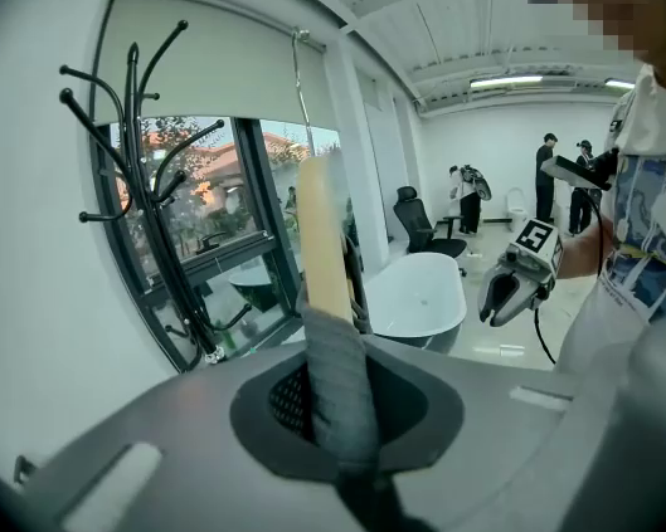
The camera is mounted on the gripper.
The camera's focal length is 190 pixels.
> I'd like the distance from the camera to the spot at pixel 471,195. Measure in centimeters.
Somewhere near 240.0 cm.
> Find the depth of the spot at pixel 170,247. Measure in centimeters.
It's about 32.5 cm away.
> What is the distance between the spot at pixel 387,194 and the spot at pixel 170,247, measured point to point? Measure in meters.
About 2.324 m, straight-line.
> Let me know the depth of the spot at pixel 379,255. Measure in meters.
That's 1.702 m.
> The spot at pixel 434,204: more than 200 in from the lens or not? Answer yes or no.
no
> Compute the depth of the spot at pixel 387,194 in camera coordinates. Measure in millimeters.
2225 mm.
